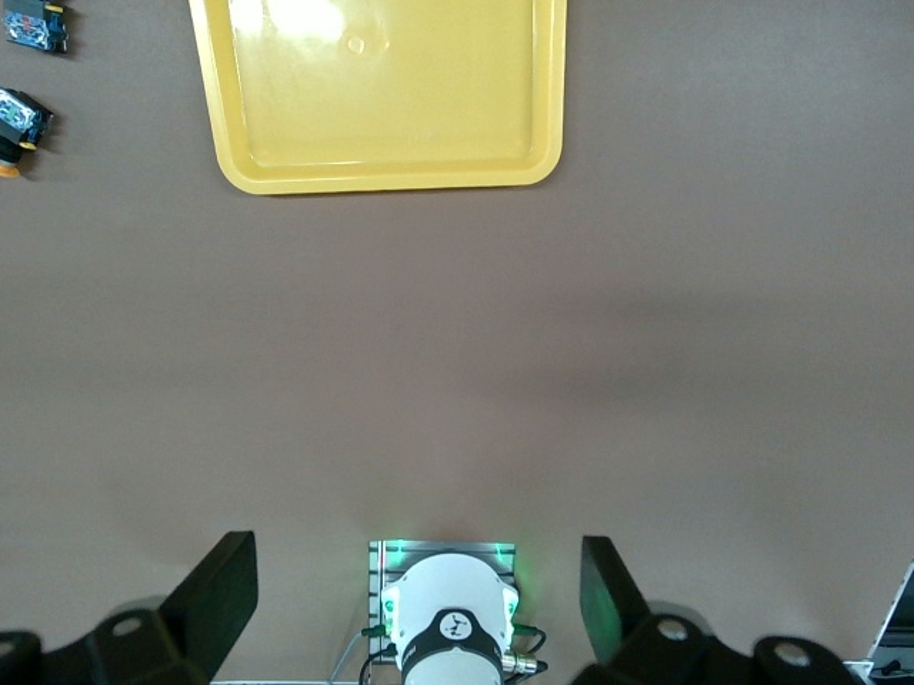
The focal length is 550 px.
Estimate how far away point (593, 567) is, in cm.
13.2
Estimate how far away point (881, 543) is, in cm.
77.8
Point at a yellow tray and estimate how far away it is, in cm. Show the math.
Pixel: (380, 86)
Endpoints: (206, 97), (563, 97)
Apparent size = 563 − 206 = 357 px
Actual size ≈ 33.5 cm
Depth = focal length × actual size / apparent size = 550 × 33.5 / 357 = 51.6 cm
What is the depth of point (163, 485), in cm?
69.5
